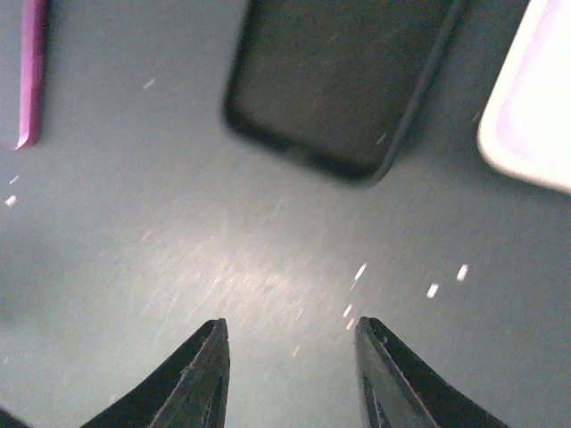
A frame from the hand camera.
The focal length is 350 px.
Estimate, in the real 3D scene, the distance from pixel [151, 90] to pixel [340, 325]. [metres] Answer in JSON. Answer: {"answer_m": 0.148}
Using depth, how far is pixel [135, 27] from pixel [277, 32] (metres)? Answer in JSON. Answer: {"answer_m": 0.077}
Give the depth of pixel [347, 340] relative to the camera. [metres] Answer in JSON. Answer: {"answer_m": 0.165}
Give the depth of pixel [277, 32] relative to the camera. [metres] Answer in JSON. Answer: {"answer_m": 0.140}
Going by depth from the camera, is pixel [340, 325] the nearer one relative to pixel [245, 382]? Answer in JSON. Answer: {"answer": true}
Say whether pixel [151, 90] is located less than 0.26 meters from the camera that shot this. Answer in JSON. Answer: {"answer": true}
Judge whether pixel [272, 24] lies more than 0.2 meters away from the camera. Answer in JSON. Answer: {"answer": false}
